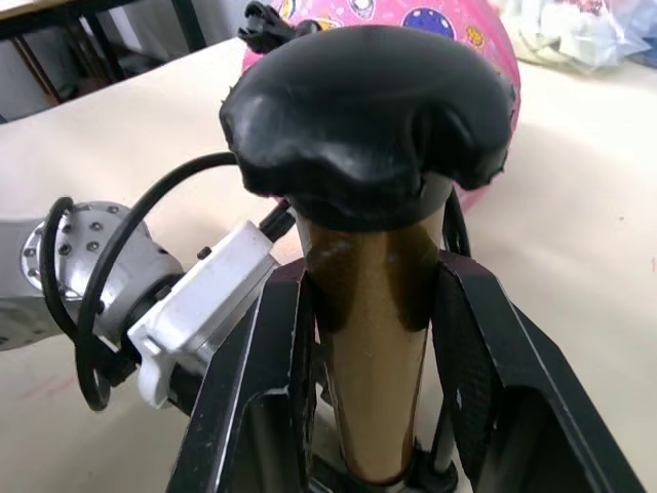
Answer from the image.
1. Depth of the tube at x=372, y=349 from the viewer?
91 millimetres.
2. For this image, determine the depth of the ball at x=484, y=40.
191 millimetres.
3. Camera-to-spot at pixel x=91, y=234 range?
194 millimetres.
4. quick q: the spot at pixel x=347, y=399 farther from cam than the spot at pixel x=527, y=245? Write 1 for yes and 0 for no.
0
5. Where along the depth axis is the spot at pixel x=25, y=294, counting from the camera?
178 millimetres.
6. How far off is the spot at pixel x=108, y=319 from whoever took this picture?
168 millimetres.
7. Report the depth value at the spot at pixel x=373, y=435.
115 millimetres.
